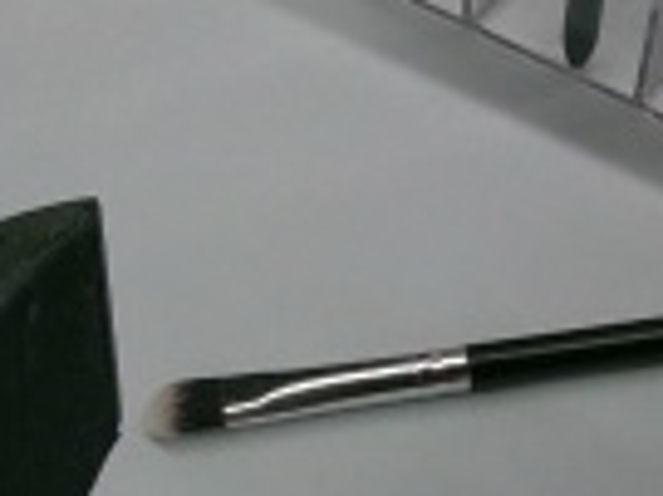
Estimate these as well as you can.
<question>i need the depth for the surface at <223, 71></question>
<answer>Approximately 22.8 cm.</answer>
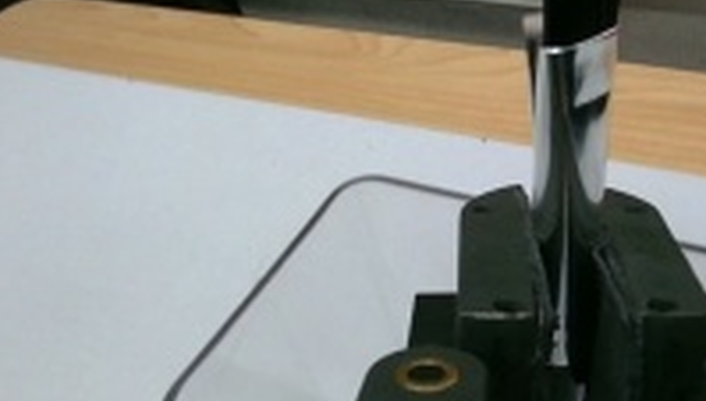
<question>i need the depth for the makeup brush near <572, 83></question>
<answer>Approximately 8.5 cm.</answer>
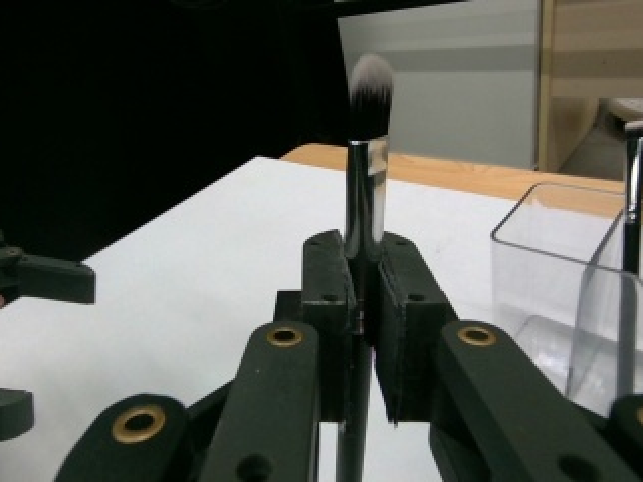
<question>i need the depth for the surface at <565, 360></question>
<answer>Approximately 22.1 cm.</answer>
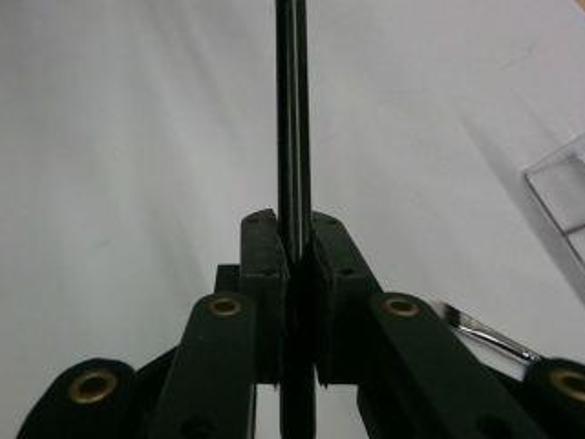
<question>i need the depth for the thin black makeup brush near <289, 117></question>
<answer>Approximately 8.1 cm.</answer>
